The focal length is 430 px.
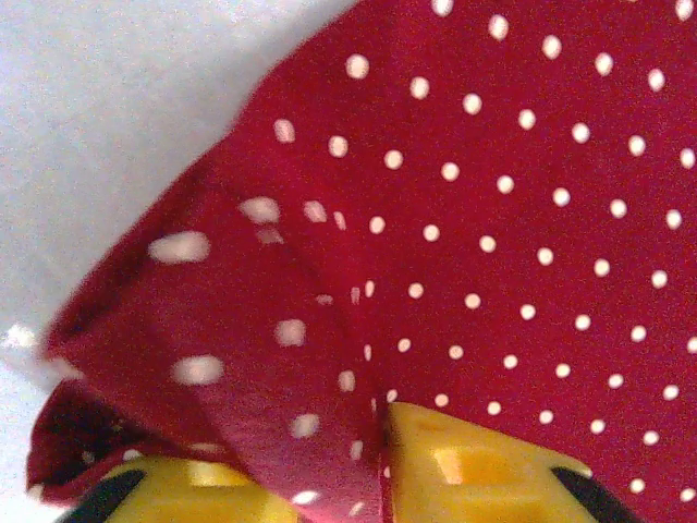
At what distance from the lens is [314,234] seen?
7.3 centimetres

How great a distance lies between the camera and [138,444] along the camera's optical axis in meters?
0.07

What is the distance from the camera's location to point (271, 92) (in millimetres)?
71

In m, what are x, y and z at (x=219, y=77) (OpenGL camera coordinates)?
(-0.020, 0.031, -0.071)

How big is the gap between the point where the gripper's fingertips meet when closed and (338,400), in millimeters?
28

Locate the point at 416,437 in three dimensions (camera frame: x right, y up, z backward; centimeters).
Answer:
(1.3, -3.0, -7.3)

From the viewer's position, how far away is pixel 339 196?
3.12 inches

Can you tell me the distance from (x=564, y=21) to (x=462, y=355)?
0.236 ft

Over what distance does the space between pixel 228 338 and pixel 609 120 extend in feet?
0.30

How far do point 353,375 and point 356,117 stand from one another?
1.77 inches

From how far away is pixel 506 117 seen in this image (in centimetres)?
8.3

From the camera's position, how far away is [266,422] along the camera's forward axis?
0.06m

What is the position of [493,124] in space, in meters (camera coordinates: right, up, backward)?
(0.030, 0.027, -0.083)

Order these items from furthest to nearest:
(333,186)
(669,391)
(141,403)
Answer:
(669,391) → (333,186) → (141,403)

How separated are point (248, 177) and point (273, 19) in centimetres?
2.7

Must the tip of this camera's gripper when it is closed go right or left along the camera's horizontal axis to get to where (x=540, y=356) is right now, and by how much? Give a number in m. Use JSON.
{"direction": "right", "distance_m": 0.047}

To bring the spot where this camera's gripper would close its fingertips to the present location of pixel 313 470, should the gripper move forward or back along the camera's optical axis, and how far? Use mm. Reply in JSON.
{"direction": "back", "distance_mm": 27}

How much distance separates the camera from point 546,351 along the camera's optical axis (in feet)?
0.33

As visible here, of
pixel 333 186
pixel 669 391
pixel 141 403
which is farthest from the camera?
pixel 669 391

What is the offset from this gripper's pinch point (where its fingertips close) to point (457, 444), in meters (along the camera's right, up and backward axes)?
(0.018, 0.005, 0.022)

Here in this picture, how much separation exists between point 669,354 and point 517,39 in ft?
0.29

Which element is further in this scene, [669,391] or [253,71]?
[669,391]

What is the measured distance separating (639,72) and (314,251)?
3.15 inches

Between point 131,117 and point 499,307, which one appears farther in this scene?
point 499,307

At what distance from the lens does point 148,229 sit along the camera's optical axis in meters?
0.07

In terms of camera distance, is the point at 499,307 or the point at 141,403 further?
the point at 499,307

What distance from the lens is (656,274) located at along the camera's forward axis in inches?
4.05
